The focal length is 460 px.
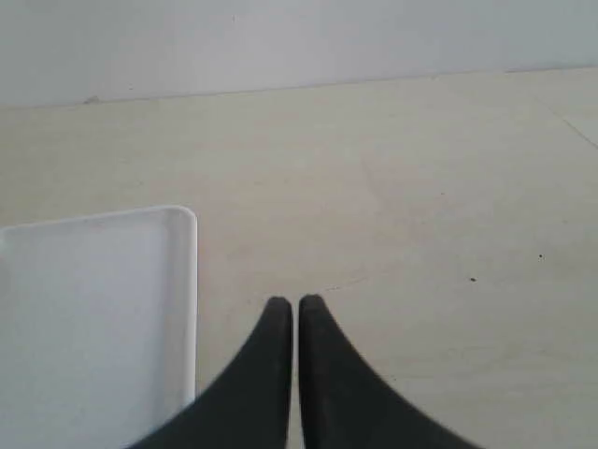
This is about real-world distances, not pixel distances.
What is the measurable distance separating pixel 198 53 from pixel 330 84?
0.196 m

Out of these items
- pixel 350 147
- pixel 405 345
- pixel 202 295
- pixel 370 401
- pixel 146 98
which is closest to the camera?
pixel 370 401

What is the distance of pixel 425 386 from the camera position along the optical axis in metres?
0.283

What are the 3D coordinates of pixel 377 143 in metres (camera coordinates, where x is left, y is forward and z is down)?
(-0.093, 0.541, -0.072)

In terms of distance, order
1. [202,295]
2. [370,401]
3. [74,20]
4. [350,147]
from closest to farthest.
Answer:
[370,401] < [202,295] < [350,147] < [74,20]

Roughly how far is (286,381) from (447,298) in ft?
0.932

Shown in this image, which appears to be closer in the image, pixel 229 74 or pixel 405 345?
pixel 405 345

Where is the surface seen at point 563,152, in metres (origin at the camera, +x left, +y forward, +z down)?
(-0.287, 0.502, -0.056)

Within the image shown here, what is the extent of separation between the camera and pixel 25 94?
66.4 centimetres

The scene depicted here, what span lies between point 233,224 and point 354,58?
367 millimetres

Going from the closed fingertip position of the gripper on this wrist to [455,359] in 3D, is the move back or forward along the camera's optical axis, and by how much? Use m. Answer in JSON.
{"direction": "forward", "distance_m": 0.177}

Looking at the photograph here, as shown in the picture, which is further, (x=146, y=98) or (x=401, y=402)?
(x=146, y=98)

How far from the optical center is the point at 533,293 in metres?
0.341

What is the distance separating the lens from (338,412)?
0.067 m

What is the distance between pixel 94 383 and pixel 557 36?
2.401ft

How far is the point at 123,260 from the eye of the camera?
392 millimetres

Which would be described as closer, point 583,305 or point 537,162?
point 583,305

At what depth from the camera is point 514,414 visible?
26.6cm

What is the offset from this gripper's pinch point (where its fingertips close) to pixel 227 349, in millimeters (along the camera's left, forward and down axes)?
(47, 192, 66)

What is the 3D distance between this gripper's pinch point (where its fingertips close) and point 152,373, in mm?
216

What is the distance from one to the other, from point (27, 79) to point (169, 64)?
0.198 m

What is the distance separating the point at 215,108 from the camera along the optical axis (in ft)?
2.126

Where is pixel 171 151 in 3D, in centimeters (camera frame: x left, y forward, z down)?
(15.1, 55.1, -6.4)

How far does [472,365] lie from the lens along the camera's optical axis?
0.294 meters

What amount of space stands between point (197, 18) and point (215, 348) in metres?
0.469

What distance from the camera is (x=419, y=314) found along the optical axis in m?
0.329

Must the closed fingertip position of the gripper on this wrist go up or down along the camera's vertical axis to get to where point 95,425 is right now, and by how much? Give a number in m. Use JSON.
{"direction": "down", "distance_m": 0.098}
